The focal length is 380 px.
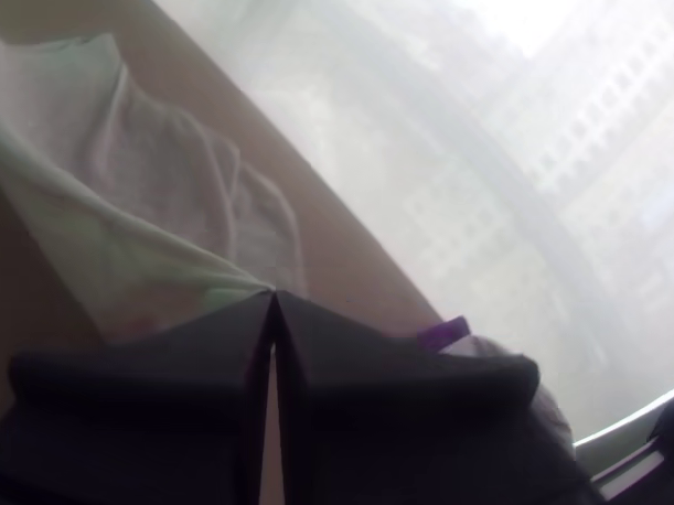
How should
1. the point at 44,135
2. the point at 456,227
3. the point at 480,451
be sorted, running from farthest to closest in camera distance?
the point at 456,227 > the point at 44,135 > the point at 480,451

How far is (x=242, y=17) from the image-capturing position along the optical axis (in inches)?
31.05

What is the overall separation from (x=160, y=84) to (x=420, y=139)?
501 mm

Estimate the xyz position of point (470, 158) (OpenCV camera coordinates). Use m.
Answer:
(0.266, -0.175, 0.695)

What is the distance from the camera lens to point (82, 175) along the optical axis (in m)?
0.339

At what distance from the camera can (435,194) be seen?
0.749m

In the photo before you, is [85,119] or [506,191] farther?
[506,191]

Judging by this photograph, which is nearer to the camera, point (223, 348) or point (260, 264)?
point (223, 348)

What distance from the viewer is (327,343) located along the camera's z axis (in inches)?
2.43

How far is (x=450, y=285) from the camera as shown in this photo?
2.574ft

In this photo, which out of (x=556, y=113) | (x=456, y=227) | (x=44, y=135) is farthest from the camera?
(x=456, y=227)

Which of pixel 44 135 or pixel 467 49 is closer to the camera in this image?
pixel 44 135

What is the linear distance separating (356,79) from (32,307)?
71.6 cm

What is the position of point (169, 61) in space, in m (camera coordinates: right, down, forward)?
(-0.285, -0.330, 0.548)

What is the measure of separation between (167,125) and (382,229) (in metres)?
0.505

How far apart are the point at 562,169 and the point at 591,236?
0.462ft

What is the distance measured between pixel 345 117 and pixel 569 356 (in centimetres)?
71.5

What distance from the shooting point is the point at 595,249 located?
0.608 m

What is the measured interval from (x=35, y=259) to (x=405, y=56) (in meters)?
0.708

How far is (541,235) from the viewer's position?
665 mm

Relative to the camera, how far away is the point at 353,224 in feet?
1.936

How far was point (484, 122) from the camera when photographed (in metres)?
0.657

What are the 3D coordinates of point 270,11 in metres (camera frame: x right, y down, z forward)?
(-0.140, -0.566, 0.753)
